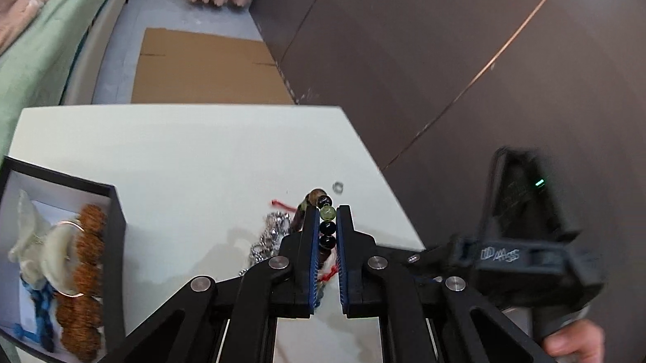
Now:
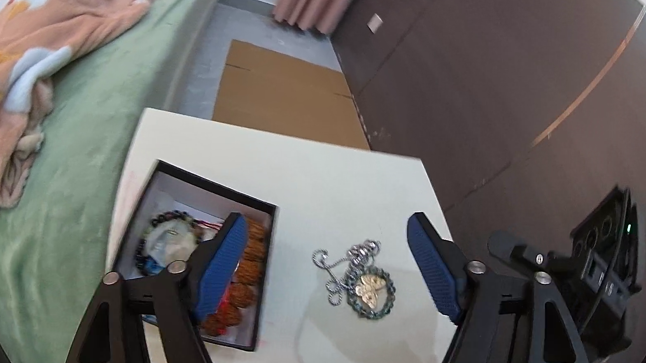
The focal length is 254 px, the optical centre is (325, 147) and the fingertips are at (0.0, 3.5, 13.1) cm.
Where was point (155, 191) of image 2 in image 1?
[12, 196]
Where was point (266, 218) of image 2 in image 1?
[106, 203]
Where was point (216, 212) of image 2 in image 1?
[74, 208]
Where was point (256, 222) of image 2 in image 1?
[93, 211]
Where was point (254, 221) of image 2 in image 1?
[96, 210]
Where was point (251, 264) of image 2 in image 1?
[90, 267]
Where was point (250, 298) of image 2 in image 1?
[98, 315]
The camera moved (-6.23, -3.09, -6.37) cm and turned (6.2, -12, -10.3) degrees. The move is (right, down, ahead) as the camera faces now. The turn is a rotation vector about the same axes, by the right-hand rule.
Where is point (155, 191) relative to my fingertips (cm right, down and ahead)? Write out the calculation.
Match in image 1: (12, 196)
Lens distortion: too large to triangulate
Depth ≈ 16.7 cm
Right of the camera ≈ -13.6 cm
Down from the camera ≈ 3.5 cm
Offset = (right, down, depth) - fingertips = (-13.6, 3.5, 16.7) - (0.0, 3.5, 13.1) = (-13.6, 0.0, 3.6) cm
Would closing now pinch that exact spot? no
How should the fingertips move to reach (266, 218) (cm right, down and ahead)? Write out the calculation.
Match in image 1: (106, 203)
Lens distortion: too large to triangulate
Depth ≈ 19.2 cm
Right of the camera ≈ -4.7 cm
Down from the camera ≈ 5.6 cm
Offset = (right, down, depth) - fingertips = (-4.7, 5.6, 19.2) - (0.0, 3.5, 13.1) = (-4.7, 2.1, 6.1) cm
Would closing now pinch that exact spot? no
